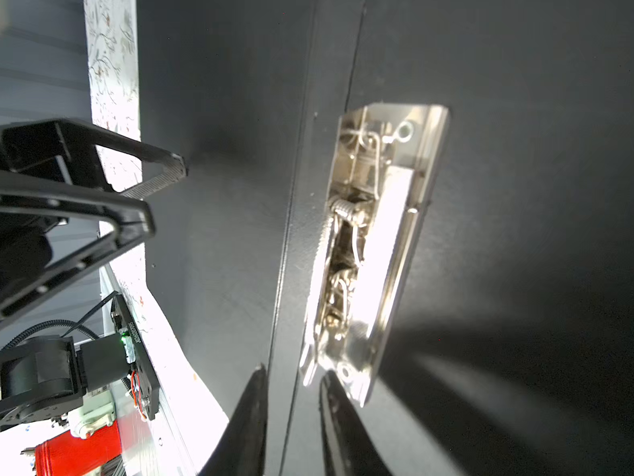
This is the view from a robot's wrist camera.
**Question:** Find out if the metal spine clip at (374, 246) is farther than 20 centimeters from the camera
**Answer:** no

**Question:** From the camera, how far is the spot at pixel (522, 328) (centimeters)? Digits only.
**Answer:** 7.1

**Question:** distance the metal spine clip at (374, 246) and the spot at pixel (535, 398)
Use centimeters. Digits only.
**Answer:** 5.2

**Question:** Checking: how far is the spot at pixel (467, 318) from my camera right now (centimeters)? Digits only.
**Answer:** 7.9

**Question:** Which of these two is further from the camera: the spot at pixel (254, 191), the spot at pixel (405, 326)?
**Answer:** spot at pixel (254, 191)

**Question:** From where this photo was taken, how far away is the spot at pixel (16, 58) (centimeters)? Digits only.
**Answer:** 38.2

